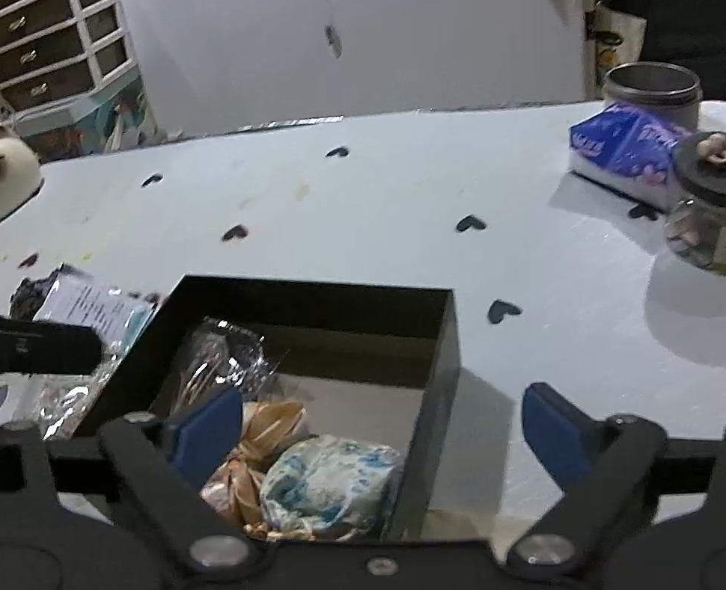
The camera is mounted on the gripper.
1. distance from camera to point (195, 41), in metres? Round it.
Maybe 1.26 m.
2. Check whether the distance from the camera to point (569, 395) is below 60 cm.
yep
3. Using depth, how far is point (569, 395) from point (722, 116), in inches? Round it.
It's about 18 in.
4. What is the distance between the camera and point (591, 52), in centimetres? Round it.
Depth: 114 cm.
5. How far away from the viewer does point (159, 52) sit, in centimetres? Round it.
I'd say 129 cm.
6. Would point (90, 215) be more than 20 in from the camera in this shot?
yep
